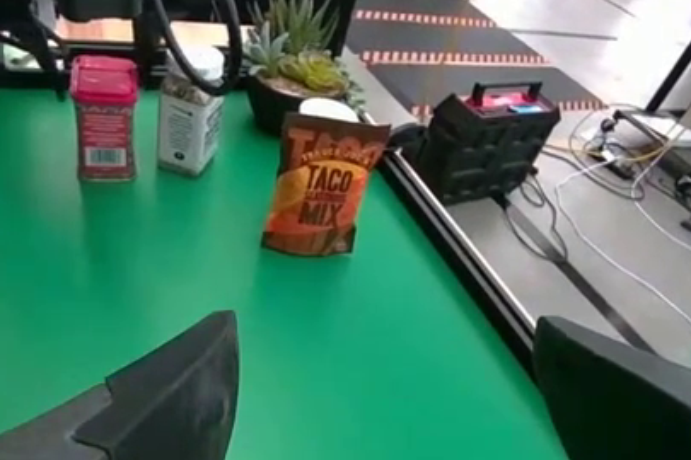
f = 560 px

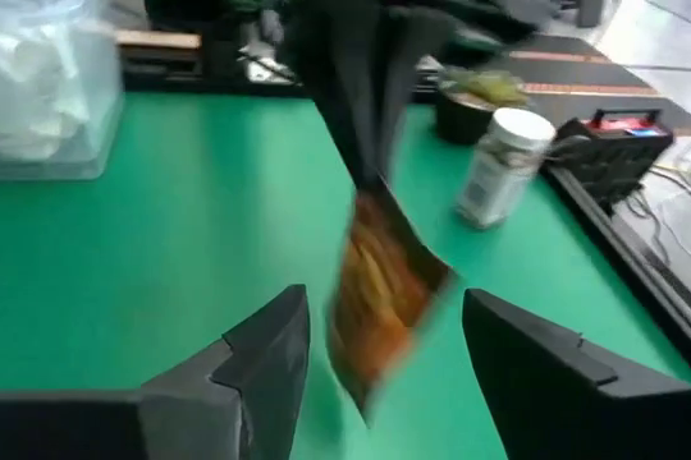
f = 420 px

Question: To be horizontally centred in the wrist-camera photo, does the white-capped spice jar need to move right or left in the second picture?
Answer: left

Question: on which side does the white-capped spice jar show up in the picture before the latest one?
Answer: left

